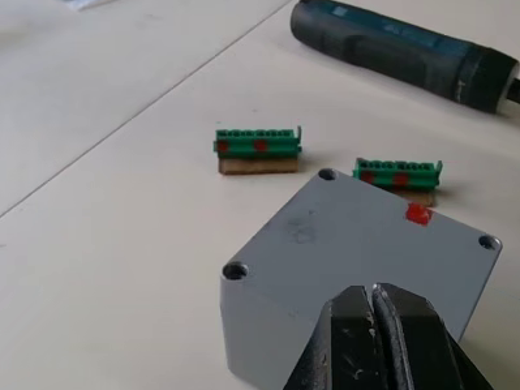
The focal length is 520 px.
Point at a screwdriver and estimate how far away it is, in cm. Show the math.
Position in the image: (471, 75)
Endpoints: (441, 95), (459, 40)
Apparent size = √((459 − 441)² + (95 − 40)²) = 58 px
True size ≈ 3.8 cm
Distance = focal length × true size / apparent size = 520 × 3.8 / 58 = 34.1 cm
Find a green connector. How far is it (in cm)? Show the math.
Position in the image: (387, 174)
Endpoints: (353, 173), (439, 175)
Apparent size = √((439 − 353)² + (175 − 173)²) = 86 px
True size ≈ 4.8 cm
Distance = focal length × true size / apparent size = 520 × 4.8 / 86 = 29.0 cm
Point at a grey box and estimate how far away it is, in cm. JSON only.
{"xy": [343, 232], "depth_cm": 18.5}
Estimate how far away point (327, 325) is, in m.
0.075
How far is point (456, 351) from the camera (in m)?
0.072
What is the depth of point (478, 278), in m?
0.176
